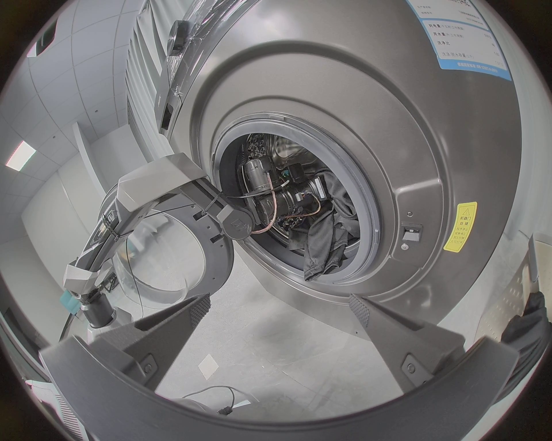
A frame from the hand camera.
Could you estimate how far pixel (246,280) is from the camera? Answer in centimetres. 80.2 cm
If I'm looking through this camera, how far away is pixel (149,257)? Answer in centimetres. 36.1 cm
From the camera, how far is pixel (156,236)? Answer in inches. 13.4 in
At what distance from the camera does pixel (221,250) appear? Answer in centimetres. 39.8 cm
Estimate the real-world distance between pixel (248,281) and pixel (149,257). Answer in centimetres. 53.3 cm
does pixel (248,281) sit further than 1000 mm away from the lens No
